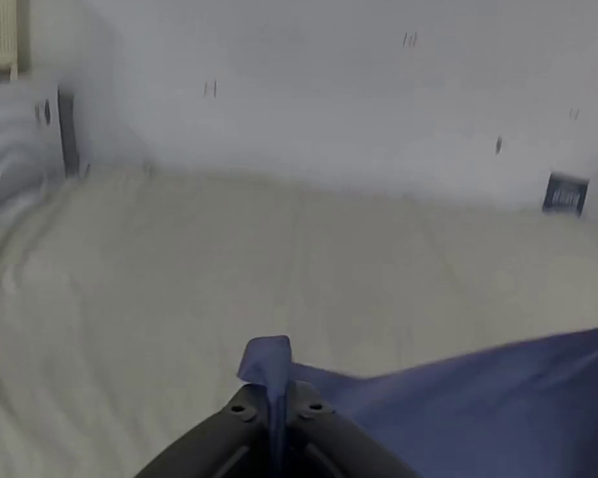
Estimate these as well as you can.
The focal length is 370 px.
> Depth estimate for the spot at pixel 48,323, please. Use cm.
43.4 cm
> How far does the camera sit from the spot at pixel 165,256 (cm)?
62.9 cm
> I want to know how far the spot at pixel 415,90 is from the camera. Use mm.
1058 mm
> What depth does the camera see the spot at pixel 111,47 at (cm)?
112.1 cm
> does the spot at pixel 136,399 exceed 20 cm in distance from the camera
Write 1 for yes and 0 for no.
1
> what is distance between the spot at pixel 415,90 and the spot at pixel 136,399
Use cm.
109.3 cm
